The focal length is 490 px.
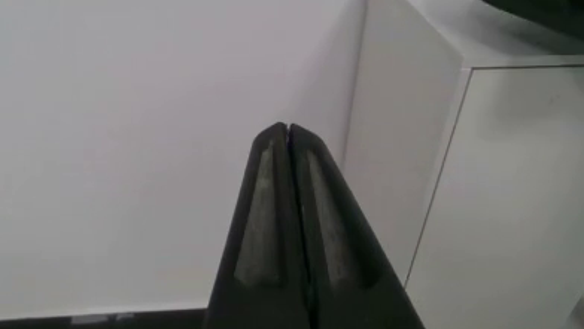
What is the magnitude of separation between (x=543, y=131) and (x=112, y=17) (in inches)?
18.12

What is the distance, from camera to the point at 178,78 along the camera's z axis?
0.609m

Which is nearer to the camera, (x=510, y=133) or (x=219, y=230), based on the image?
(x=510, y=133)

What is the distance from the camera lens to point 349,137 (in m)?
0.692

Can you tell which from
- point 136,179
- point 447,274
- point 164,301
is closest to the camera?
point 447,274

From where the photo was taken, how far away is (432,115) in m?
0.436

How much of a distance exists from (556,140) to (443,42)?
138mm

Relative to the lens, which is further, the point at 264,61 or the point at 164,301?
the point at 164,301

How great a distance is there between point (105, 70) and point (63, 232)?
30.2 centimetres

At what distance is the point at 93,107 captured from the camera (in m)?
0.614

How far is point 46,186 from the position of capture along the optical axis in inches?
26.76

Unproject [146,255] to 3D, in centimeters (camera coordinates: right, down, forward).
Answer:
(-24.4, 15.2, 79.9)

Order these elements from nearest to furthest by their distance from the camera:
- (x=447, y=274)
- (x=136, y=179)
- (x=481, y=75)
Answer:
(x=481, y=75)
(x=447, y=274)
(x=136, y=179)

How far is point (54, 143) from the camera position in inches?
25.10

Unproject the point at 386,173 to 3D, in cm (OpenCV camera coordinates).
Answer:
(10.5, 1.0, 55.7)

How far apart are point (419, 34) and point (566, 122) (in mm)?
145

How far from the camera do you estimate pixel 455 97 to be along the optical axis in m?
0.399

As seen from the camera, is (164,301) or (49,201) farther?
(164,301)

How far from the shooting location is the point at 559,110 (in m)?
0.424

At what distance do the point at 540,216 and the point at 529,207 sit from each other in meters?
0.020

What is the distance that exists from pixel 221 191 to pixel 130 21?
28.9 cm

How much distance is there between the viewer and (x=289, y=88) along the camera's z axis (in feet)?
2.116

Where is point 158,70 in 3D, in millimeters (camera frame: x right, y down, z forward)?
(-168, -118, 599)
